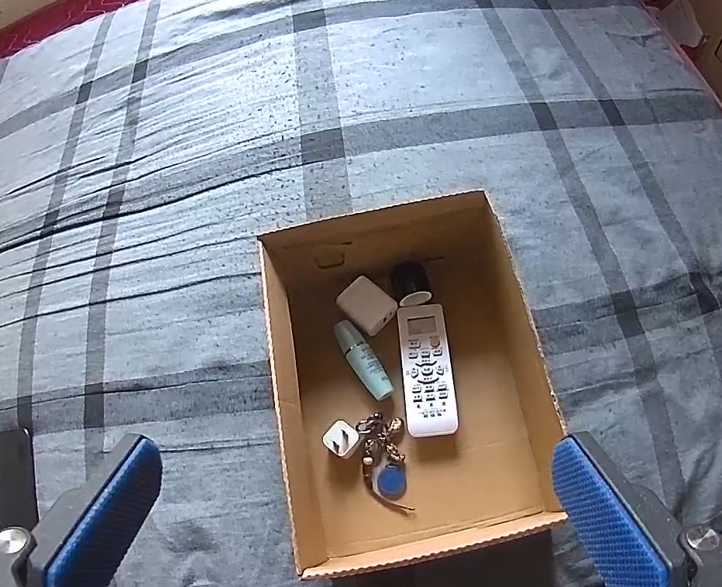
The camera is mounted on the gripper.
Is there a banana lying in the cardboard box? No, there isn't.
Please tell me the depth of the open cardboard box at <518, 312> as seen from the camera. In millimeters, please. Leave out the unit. 399
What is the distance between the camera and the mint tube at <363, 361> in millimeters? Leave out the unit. 458
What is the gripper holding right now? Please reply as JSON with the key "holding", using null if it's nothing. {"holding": null}
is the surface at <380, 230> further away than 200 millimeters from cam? Yes
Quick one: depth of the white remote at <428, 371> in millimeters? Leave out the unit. 451
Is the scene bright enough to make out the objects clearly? Yes, it is well lit and the objects are easy to make out, though the image is slightly soft.
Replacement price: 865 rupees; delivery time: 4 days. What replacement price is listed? The listed replacement price is 865 rupees.
